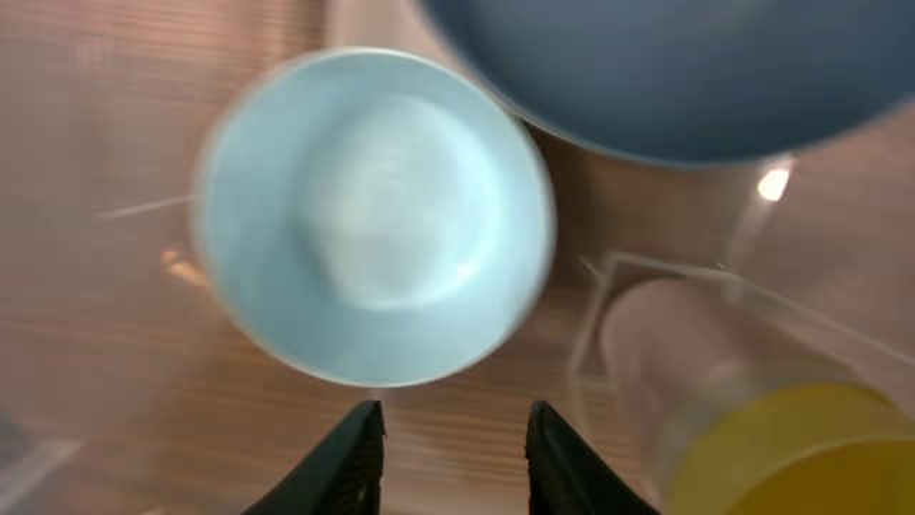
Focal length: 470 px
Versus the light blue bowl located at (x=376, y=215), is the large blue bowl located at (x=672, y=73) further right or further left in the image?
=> right
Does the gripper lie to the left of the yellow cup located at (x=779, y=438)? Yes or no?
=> yes
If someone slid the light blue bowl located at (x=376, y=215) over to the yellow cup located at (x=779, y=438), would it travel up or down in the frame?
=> down
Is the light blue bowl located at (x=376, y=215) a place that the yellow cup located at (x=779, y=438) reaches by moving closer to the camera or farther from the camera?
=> farther
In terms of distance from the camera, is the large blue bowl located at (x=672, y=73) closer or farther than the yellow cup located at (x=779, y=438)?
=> farther
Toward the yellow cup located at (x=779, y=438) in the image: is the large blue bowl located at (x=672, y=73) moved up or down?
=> down
